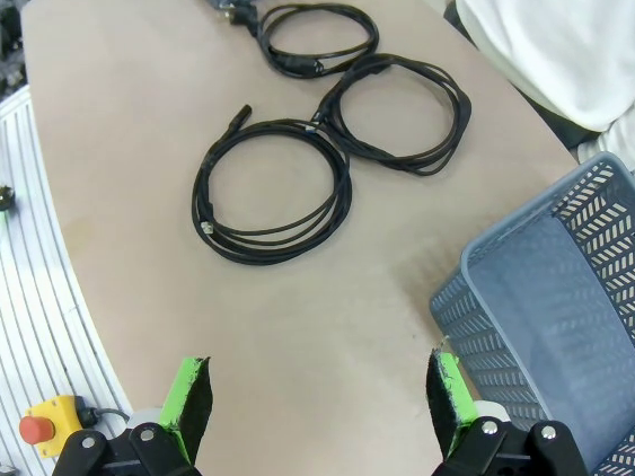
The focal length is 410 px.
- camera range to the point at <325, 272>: 15.8 inches
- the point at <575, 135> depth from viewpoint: 19.2 inches
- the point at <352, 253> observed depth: 16.1 inches
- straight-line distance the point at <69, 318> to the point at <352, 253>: 16.9 inches
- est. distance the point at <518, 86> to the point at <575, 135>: 4.4 inches
